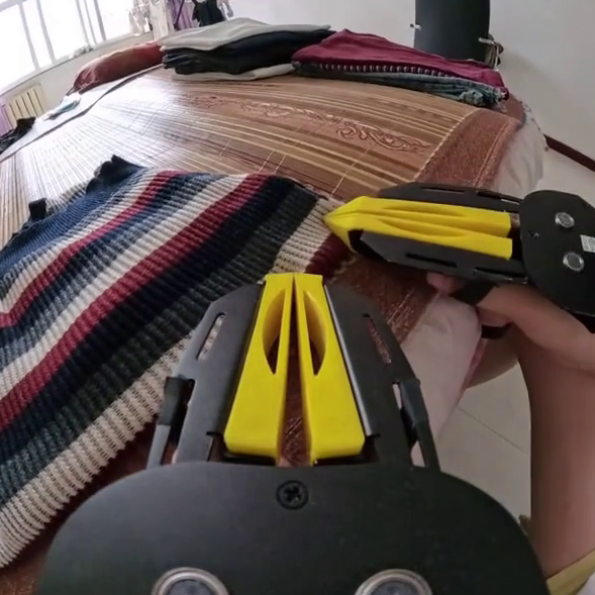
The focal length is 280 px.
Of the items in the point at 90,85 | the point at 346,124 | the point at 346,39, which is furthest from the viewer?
the point at 90,85

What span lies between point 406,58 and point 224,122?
558mm

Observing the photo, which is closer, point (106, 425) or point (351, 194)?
point (106, 425)

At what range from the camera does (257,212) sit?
0.906 ft

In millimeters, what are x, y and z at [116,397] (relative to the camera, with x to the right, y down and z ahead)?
(-129, 74, 174)

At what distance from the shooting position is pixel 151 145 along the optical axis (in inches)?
17.71

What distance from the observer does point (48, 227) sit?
1.024ft

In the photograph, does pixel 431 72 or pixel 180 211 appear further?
pixel 431 72

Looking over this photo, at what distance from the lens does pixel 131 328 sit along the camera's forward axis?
0.661 feet

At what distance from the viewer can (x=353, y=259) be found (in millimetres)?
245

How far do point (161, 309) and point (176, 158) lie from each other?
31.3 centimetres

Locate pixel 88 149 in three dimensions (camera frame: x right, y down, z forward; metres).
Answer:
(-0.512, -0.355, 0.520)

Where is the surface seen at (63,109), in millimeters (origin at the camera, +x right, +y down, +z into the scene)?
(-1283, -1004, 1006)

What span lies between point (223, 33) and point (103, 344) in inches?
37.53

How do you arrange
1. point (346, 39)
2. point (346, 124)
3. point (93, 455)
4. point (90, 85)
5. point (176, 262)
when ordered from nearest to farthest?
point (93, 455) < point (176, 262) < point (346, 124) < point (346, 39) < point (90, 85)

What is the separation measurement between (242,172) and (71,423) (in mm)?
338

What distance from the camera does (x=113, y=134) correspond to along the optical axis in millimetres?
542

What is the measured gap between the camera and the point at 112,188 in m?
0.356

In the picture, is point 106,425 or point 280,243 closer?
point 106,425

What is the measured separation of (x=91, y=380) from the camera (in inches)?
7.01

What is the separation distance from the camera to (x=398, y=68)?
0.530 metres

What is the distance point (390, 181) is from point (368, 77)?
485 mm

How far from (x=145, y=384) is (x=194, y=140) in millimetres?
420
